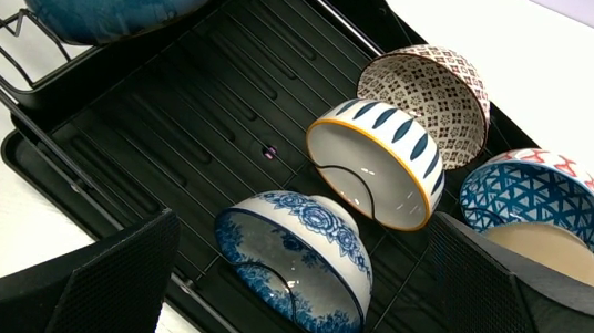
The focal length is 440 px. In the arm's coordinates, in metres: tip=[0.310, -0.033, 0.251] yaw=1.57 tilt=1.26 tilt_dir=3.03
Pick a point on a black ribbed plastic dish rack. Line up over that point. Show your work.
Black ribbed plastic dish rack: pixel (184, 117)
Spot straight below the gripper: (225, 280)
Gap right in the picture ≈ -0.047 m
Gap up in the picture ≈ 0.134 m
Picture right, in the arm's axes = (cos(yaw), sin(yaw)) = (cos(1.57), sin(1.57)) = (0.001, 1.000)
Picture up, in the arm's axes = (-sin(yaw), cos(yaw)) = (-1.000, 0.001)
Move = gap right * picture right + gap up * picture up = -0.047 * (0.001, 1.000) + 0.134 * (-1.000, 0.001) = (-0.134, -0.047) m
Target = tip + move = (0.310, -0.033) + (-0.134, -0.047) = (0.176, -0.080) m
Length of the move = sqrt((-0.134)^2 + (-0.047)^2) = 0.142 m
Lined up before moving (within 0.02 m)? 0.142 >= 0.02, so no
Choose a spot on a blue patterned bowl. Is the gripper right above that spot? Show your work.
Blue patterned bowl: pixel (313, 270)
Spot straight below the gripper: (225, 280)
Gap right in the picture ≈ 0.061 m
Gap up in the picture ≈ 0.007 m
Picture right, in the arm's axes = (cos(yaw), sin(yaw)) = (cos(1.57), sin(1.57)) = (0.001, 1.000)
Picture up, in the arm's axes = (-sin(yaw), cos(yaw)) = (-1.000, 0.001)
Move = gap right * picture right + gap up * picture up = 0.061 * (0.001, 1.000) + 0.007 * (-1.000, 0.001) = (-0.007, 0.061) m
Target = tip + move = (0.310, -0.033) + (-0.007, 0.061) = (0.303, 0.028) m
Length of the move = sqrt((-0.007)^2 + 0.061^2) = 0.061 m
Lined up (within 0.02 m)? 0.061 >= 0.02, so no
